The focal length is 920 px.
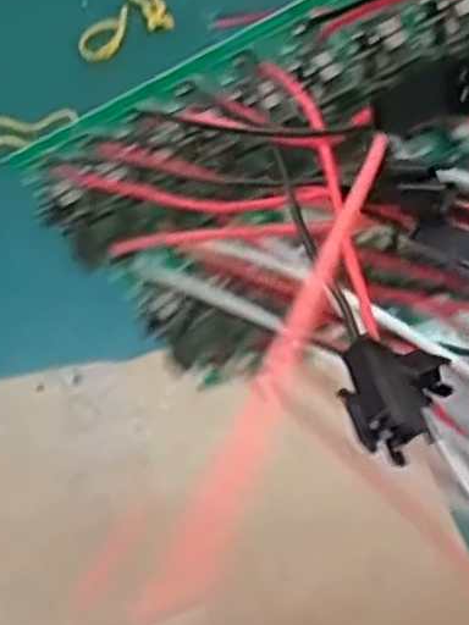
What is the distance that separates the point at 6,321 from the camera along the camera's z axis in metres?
0.350

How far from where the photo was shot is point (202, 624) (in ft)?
0.924

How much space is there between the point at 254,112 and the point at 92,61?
0.250 metres

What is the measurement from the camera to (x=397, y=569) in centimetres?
29.6

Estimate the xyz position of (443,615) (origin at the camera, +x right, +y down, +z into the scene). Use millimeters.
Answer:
(65, 95, 291)

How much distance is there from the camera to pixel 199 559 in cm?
29.1

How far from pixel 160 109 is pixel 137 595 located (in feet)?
0.509

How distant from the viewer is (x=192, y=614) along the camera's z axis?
0.282 meters

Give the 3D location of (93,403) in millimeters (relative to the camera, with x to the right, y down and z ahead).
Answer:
(-49, 31, 313)

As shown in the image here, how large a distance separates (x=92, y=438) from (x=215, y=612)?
7.0 cm

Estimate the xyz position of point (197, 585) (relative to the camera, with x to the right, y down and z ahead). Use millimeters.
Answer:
(-12, 86, 287)

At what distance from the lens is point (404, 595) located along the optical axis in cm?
29.3

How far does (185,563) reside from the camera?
11.40 inches

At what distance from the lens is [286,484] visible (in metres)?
0.305

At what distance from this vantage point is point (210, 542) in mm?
294
